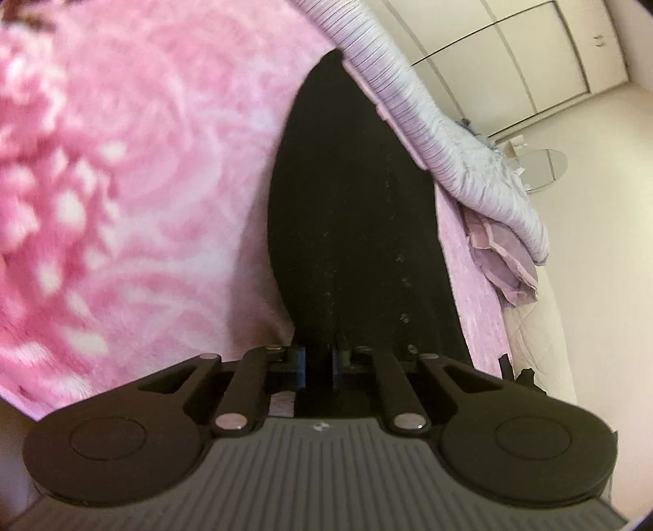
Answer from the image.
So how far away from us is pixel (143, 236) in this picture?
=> 4.8 inches
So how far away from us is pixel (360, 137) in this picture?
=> 16.3 inches
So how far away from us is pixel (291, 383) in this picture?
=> 3.8 inches
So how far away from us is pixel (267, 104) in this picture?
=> 10.5 inches
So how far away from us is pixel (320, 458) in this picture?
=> 2.0 inches
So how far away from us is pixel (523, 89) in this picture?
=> 69.1 inches
